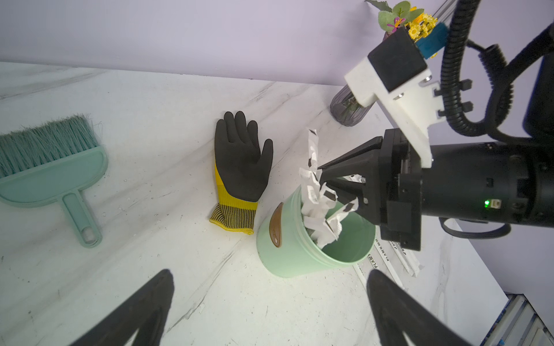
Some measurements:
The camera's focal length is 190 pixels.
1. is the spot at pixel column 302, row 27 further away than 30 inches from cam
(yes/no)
No
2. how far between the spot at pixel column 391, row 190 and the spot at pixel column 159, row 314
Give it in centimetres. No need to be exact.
17 centimetres
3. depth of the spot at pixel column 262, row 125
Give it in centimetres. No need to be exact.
46 centimetres
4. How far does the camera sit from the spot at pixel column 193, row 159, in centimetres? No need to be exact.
36 centimetres
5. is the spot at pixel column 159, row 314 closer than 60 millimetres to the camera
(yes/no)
No
